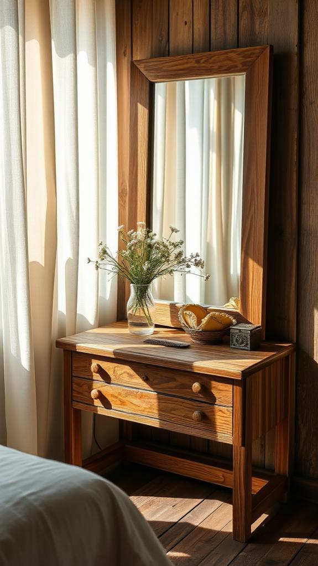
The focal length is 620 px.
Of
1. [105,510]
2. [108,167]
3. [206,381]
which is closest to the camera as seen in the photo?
[105,510]

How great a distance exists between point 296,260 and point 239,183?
41 centimetres

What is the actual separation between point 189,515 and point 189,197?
4.49ft

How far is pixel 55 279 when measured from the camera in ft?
8.82

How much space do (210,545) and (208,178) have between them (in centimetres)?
150

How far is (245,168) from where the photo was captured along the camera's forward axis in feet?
8.56

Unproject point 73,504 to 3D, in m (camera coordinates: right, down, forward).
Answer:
(-0.19, 0.50, 1.39)

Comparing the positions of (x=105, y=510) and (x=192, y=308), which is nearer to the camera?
(x=105, y=510)

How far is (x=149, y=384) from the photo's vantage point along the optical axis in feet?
8.11

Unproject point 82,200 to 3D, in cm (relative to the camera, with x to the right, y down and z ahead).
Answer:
(-35, -38, 285)

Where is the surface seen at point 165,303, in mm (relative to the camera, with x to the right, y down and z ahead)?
(31, 96, 2865)

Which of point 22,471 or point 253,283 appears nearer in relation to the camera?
point 22,471

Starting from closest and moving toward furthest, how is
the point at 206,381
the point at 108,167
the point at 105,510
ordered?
the point at 105,510 → the point at 206,381 → the point at 108,167

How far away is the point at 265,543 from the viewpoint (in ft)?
7.85

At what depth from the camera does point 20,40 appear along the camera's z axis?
2.37m

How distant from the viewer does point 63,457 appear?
283 cm

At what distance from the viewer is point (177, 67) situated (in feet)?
9.07

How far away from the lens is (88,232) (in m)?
2.86

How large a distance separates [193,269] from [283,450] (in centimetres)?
88

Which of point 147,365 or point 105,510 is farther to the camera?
point 147,365

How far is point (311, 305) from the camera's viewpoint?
2637 millimetres

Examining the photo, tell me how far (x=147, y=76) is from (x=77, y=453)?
1.73 m

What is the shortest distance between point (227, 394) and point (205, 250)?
28.1 inches
